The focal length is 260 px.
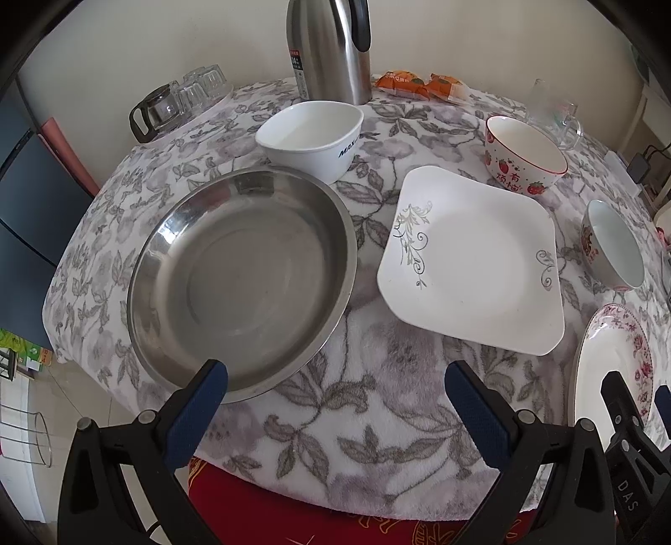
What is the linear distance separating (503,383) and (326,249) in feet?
0.630

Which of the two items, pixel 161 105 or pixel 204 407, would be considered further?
pixel 161 105

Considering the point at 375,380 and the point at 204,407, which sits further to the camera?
the point at 375,380

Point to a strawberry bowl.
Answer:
[524,155]

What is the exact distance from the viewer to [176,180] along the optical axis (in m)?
0.320

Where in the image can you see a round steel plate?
(241, 281)

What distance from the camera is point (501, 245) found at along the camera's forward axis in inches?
8.23

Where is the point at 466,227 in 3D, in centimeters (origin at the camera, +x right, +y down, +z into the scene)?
(12.8, -5.9, 22.1)

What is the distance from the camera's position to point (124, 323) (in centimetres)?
22.8

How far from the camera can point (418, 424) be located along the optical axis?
0.163 metres

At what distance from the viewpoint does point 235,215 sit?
267 mm

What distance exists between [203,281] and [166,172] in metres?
0.267

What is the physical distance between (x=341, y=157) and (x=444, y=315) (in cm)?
18.0

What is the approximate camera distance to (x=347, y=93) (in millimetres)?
321

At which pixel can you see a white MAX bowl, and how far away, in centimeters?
[310, 138], 29.6 centimeters

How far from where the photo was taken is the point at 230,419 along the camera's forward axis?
0.584 ft

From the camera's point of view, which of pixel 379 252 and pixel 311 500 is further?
pixel 379 252

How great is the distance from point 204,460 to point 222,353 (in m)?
0.100

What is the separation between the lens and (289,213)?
257 mm

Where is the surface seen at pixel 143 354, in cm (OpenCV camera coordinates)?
(-16.9, 5.8, 17.6)

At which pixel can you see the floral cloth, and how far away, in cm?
[378,403], 17.3 cm

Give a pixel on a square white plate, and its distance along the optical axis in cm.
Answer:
(474,260), 20.7 cm
